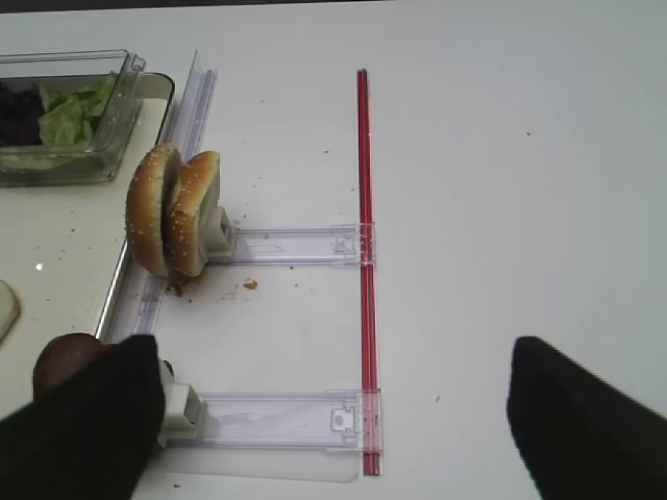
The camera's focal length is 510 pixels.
Tell me the distance from the viewpoint to the patties at [62, 359].
[A] 28.9cm [B] 60.7cm [C] 127.7cm [D] 268.3cm
-> [A] 28.9cm
Estimate how far the spot at [584, 433] lies from the patties at [62, 359] in the physical scene.
[A] 59.1cm [B] 28.4cm
-> [B] 28.4cm
Find the real distance, not the image one, between the spot at [177, 309] and the spot at [360, 318].
[A] 27.4cm [B] 13.4cm
-> [B] 13.4cm
Which object has the greater depth, the spot at [651, 171] or the spot at [177, 309]?
[A] the spot at [177, 309] [B] the spot at [651, 171]
-> [B] the spot at [651, 171]
the depth at the spot at [584, 433]?
[A] 3.4cm [B] 8.8cm [C] 5.5cm
-> [B] 8.8cm
Give an estimate of the distance between the spot at [84, 154] and the spot at [355, 328].
[A] 53.1cm [B] 12.6cm [C] 6.2cm [D] 25.9cm
-> [D] 25.9cm
Next, the distance between the spot at [651, 171] and the spot at [179, 339].
[A] 23.7cm [B] 40.4cm [C] 13.9cm [D] 68.9cm
-> [B] 40.4cm
